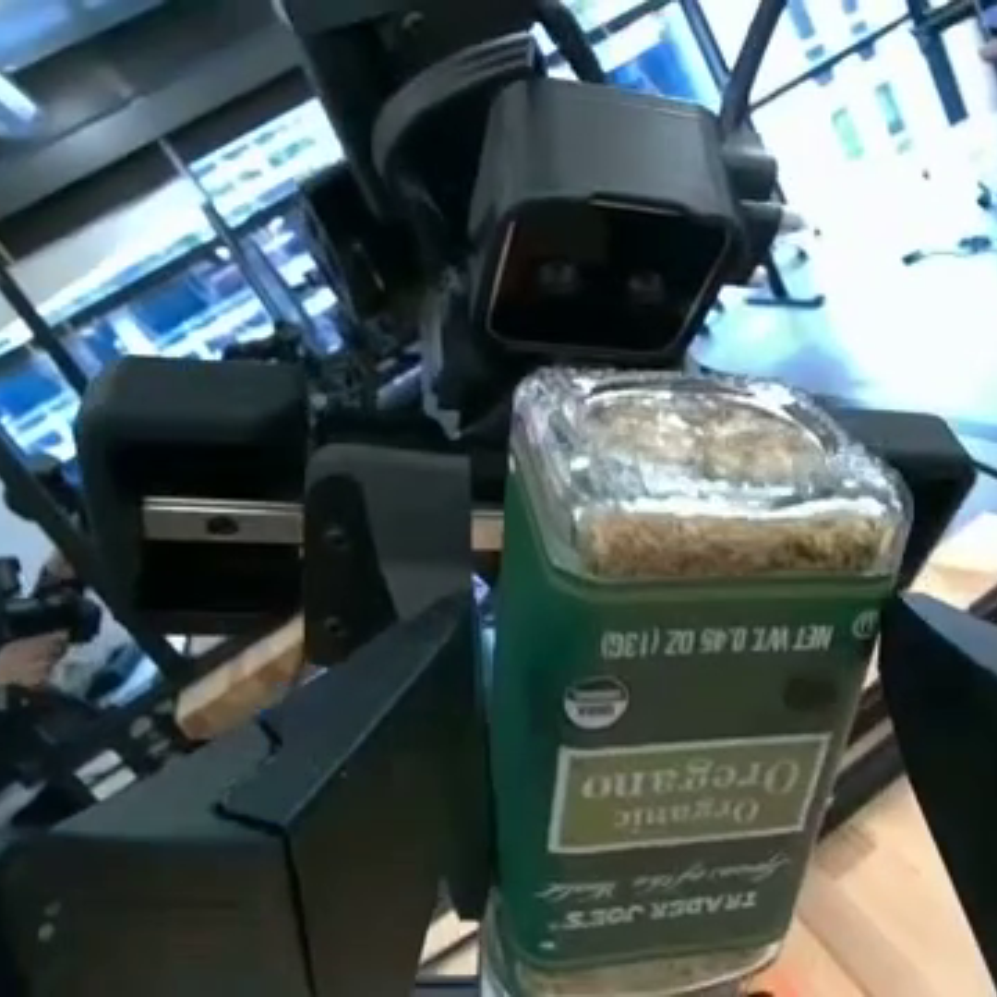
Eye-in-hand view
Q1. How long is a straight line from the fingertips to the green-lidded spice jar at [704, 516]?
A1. The green-lidded spice jar at [704, 516] is located 0.023 m from the end effector's fingertips.

